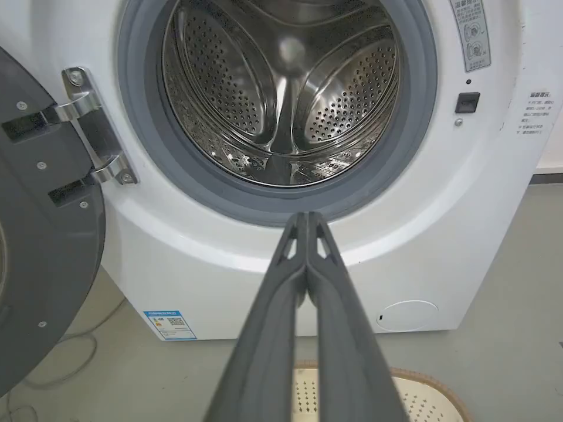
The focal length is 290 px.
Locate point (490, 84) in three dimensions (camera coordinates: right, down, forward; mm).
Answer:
(216, -132, 269)

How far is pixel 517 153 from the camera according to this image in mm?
294

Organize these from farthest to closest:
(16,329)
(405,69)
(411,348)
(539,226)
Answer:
1. (539,226)
2. (411,348)
3. (16,329)
4. (405,69)

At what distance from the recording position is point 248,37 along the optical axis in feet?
1.958

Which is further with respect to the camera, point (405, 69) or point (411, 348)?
point (411, 348)

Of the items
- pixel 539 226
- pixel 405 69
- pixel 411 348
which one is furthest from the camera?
pixel 539 226

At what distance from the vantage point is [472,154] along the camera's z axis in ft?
1.041

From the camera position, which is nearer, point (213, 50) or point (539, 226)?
point (213, 50)

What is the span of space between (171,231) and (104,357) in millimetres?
421

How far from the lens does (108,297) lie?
0.784m

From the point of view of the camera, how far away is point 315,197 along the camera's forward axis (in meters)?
0.425

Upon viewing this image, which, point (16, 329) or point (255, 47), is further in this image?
point (255, 47)

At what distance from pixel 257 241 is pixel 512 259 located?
26.52 inches

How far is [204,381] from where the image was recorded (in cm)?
57.8

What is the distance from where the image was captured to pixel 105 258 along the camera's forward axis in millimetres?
466

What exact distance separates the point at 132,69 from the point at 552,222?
41.35 inches

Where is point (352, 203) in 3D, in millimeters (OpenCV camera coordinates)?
(95, -9, 380)

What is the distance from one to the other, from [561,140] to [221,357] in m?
1.128

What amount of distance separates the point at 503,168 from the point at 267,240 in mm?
326

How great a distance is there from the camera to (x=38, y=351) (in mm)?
369

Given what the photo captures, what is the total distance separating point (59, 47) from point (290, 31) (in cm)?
43.7

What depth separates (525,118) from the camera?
0.270m

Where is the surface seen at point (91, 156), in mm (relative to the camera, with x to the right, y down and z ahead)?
(-225, -65, 361)
